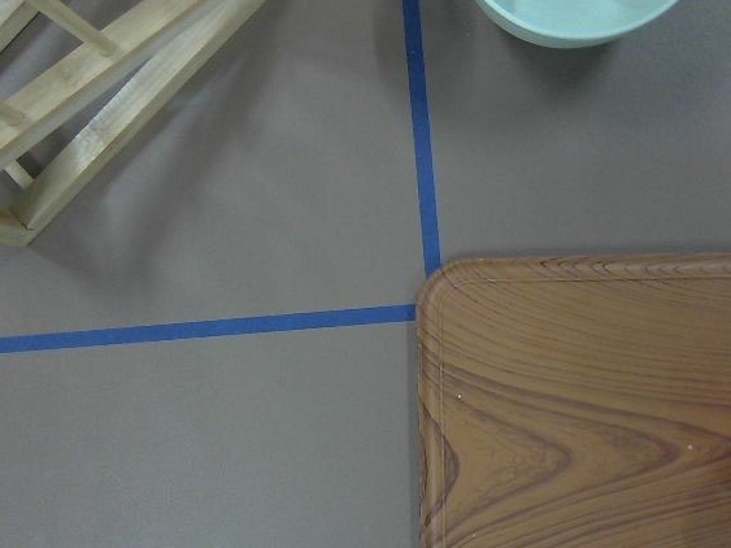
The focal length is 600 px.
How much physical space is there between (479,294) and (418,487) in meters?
0.12

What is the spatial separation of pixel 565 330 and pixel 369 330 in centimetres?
11.3

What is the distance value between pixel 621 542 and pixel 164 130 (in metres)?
0.36

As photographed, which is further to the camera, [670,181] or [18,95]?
[670,181]

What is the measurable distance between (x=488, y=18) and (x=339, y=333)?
0.676 feet

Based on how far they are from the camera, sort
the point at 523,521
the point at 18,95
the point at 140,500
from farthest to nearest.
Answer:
the point at 140,500 → the point at 523,521 → the point at 18,95

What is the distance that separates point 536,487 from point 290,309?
0.18m

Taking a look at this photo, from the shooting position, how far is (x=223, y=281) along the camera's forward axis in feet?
1.20

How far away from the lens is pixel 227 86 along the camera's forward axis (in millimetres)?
371

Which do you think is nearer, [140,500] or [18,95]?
[18,95]

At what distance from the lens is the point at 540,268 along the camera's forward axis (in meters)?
0.35

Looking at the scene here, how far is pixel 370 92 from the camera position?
365mm

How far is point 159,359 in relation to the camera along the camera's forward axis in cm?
36.7

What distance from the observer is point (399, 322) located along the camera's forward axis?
0.36 metres

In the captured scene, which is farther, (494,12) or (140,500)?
(140,500)

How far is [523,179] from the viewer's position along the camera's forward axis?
14.01 inches

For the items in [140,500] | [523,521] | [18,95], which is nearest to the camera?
[18,95]

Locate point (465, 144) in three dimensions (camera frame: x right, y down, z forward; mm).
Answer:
(59, -76, 359)

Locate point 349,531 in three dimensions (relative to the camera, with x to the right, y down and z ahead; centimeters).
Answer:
(-0.9, 15.3, 35.4)

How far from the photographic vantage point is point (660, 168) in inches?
13.79

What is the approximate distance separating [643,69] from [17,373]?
418 millimetres

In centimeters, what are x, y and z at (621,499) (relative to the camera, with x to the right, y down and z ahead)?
(14.6, 12.8, 33.9)

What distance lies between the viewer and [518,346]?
13.60 inches
